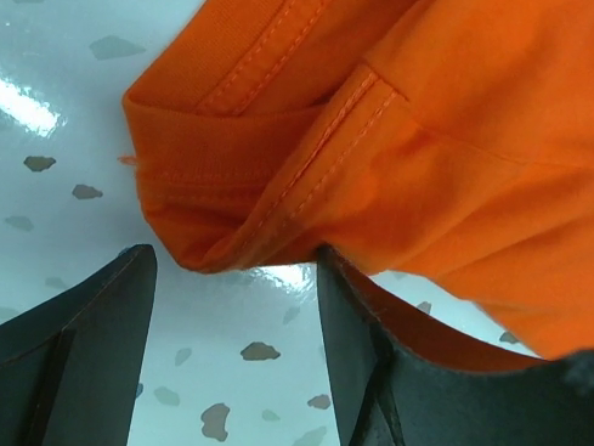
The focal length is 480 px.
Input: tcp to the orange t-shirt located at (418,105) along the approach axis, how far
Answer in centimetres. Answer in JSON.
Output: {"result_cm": 3.1}
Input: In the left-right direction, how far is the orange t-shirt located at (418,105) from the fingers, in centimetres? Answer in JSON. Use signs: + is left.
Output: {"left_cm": -5.6}
